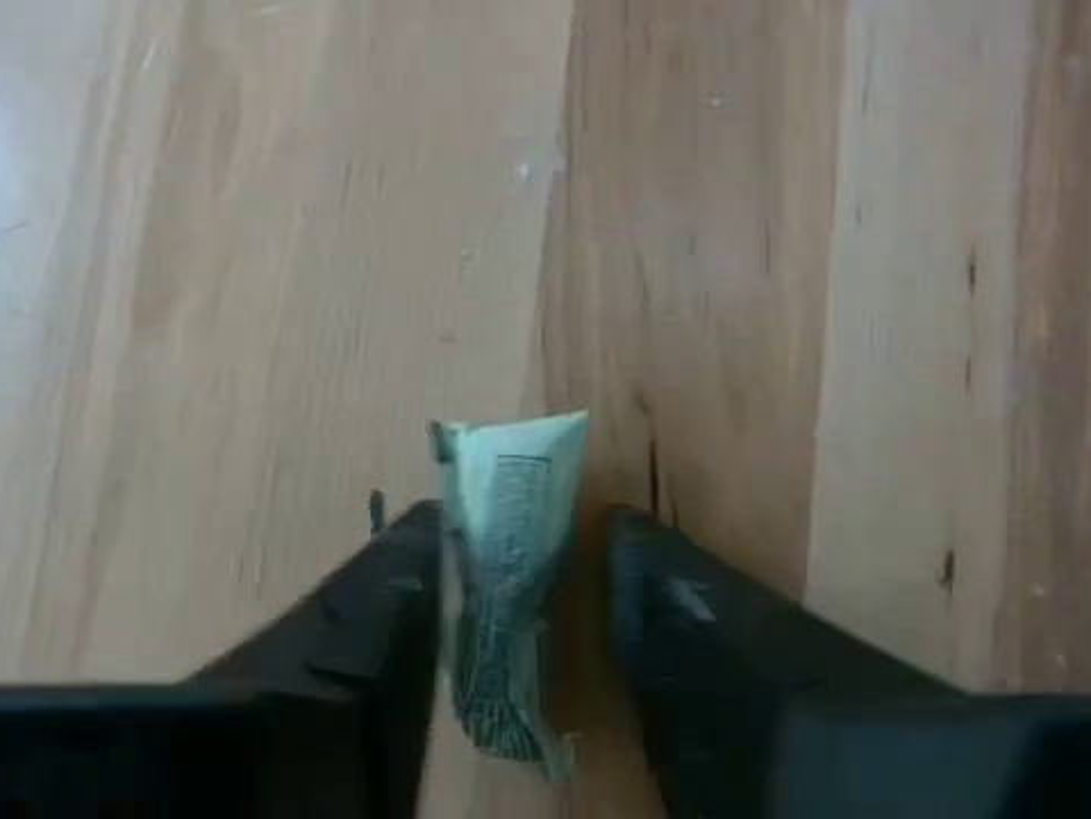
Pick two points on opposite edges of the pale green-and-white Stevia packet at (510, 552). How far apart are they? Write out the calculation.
Physical span: about 4.5 cm
Edge pixels: (510, 424), (510, 758)
Span in pixels = 758 - 424 = 334 px
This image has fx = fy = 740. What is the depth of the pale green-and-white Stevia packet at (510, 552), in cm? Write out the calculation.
Distance = focal length * physical span / span in pixels = 740 * 4.5 / 334 = 10.0 cm
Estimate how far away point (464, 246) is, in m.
0.124
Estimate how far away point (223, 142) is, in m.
0.134
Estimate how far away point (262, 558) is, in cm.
12.1
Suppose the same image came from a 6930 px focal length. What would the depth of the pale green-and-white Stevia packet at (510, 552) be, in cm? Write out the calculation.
Distance = focal length * physical span / span in pixels = 6930 * 4.5 / 334 = 93.4 cm
